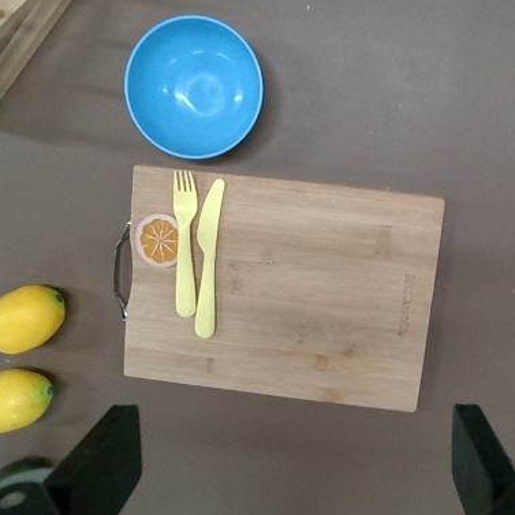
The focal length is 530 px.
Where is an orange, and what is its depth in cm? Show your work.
Pixel: (157, 230)
Edges: (156, 213), (156, 265)
Size in pixels = 265 − 213 = 52 px
True size ≈ 5.6 cm
Depth = focal length × true size / size in pixels = 530 × 5.6 / 52 = 57.1 cm
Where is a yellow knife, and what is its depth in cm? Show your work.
Pixel: (209, 217)
Edges: (202, 336), (212, 185)
Size in pixels = √((212 − 202)² + (336 − 185)²) = 151 px
True size ≈ 16.4 cm
Depth = focal length × true size / size in pixels = 530 × 16.4 / 151 = 57.6 cm
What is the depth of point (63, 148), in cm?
57.1
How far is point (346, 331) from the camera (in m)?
0.569
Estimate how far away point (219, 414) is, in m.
0.602
